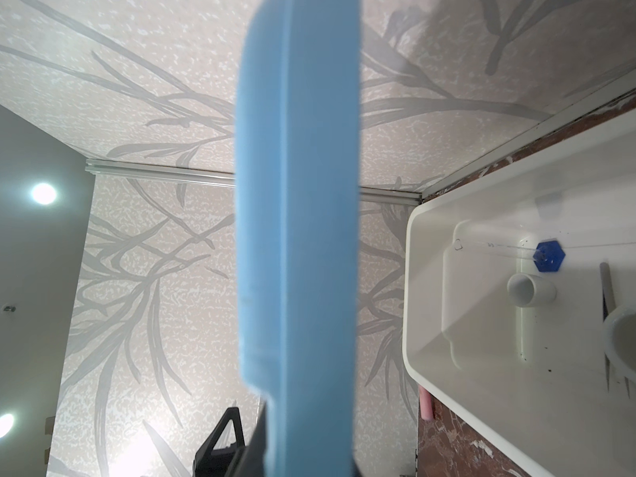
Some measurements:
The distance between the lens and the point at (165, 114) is 487 mm.
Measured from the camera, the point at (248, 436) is 708 mm away.
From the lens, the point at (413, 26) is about 311 mm away.
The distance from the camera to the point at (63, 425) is 645 mm.
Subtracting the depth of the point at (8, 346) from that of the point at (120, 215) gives -755 mm.
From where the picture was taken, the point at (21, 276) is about 1548 mm away.
